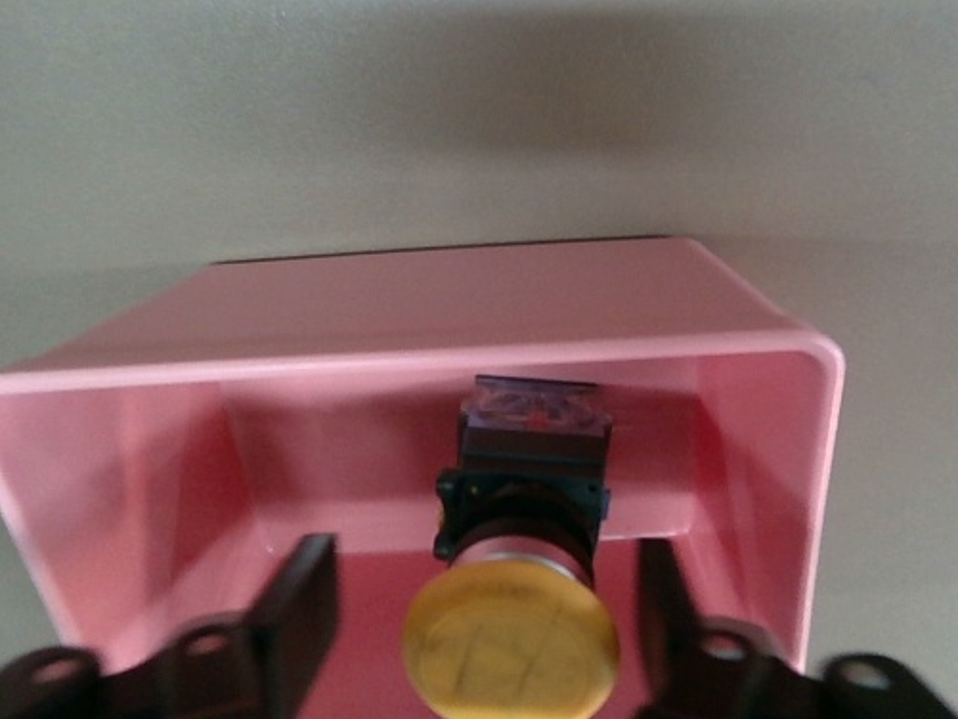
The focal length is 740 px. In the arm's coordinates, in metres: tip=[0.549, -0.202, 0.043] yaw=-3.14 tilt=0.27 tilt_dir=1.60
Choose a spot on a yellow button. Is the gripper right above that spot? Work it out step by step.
Yellow button: at (511, 649)
Going straight down, the gripper lands at: (491, 572)
Offset right in the image ~ 0.006 m
Offset up in the image ~ 0.016 m (measured in the arm's xy plane; from this camera angle, the point appears below the landing spot)
Image right, in the arm's axes = (cos(yaw), sin(yaw)) = (cos(-3.14), sin(-3.14)) = (-1.000, -0.002)
Image up, in the arm's axes = (-sin(yaw), cos(yaw)) = (0.002, -1.000)
Move = offset right * image right + offset up * image up = 0.006 * (-1.000, -0.002) + 0.016 * (0.002, -1.000) = (-0.006, -0.016) m
Goal = tip + move = (0.549, -0.202) + (-0.006, -0.016) = (0.543, -0.218) m
Length of the move = sqrt((-0.006)**2 + (-0.016)**2) = 0.017 m
Lined up (within 0.02 m)? 0.017 < 0.02, so yes
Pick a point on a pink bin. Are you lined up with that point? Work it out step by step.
Pink bin: at (270, 404)
Going straight down, the gripper lands at: (491, 572)
Offset right in the image ~ -0.060 m
Offset up in the image ~ 0.019 m
Image right, in the arm's axes = (cos(yaw), sin(yaw)) = (cos(-3.14), sin(-3.14)) = (-1.000, -0.002)
Image up, in the arm's axes = (-sin(yaw), cos(yaw)) = (0.002, -1.000)
Move = offset right * image right + offset up * image up = -0.060 * (-1.000, -0.002) + 0.019 * (0.002, -1.000) = (0.060, -0.019) m
Goal = tip + move = (0.549, -0.202) + (0.060, -0.019) = (0.609, -0.221) m
Length of the move = sqrt(0.060**2 + (-0.019)**2) = 0.063 m
Lined up (within 0.02 m)? 0.063 >= 0.02, so no
